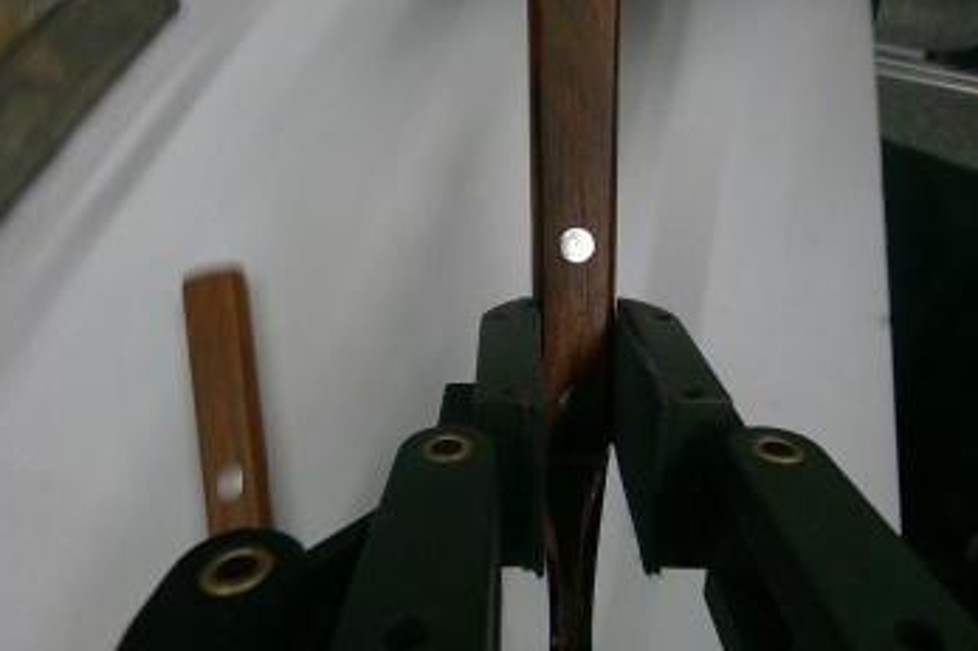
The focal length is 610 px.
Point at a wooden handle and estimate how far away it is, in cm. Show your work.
Location: (229, 418)
Edges: (195, 405), (256, 399)
Apparent size = sqrt((256 - 195)^2 + (405 - 399)^2) = 61 px
Physical size ≈ 1.4 cm
Depth = focal length * physical size / apparent size = 610 * 1.4 / 61 = 14.0 cm
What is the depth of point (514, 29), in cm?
23.3
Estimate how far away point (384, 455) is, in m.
0.155
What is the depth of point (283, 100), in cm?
21.1
